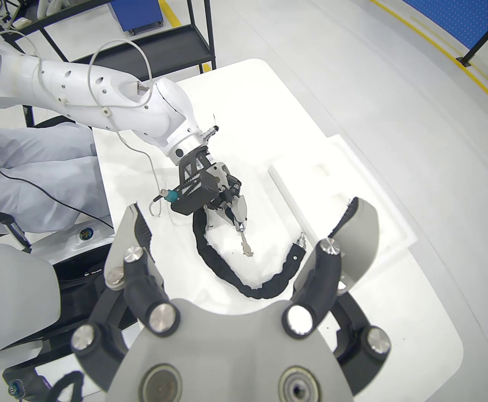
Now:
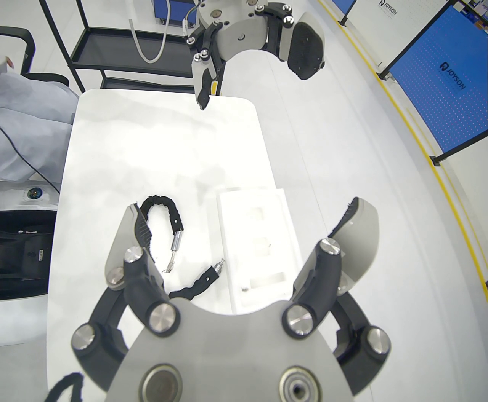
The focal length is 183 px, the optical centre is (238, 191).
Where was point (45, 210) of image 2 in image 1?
[101, 246]
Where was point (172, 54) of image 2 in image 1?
[158, 53]
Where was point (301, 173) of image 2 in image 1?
[328, 124]
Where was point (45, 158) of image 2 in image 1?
[83, 196]
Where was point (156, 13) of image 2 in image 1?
[123, 27]
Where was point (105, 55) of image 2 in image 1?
hidden
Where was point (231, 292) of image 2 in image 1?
hidden
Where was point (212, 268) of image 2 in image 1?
[295, 245]
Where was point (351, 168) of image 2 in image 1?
[380, 99]
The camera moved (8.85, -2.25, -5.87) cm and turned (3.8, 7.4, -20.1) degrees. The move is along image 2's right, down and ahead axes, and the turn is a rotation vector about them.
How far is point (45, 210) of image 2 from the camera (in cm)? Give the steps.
Same point in image 1: (101, 246)
Lens distortion: too large to triangulate
Depth ≈ 63.4 cm
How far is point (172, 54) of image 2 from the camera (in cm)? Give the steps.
Same point in image 1: (158, 53)
Lens distortion: too large to triangulate
Depth ≈ 101.9 cm
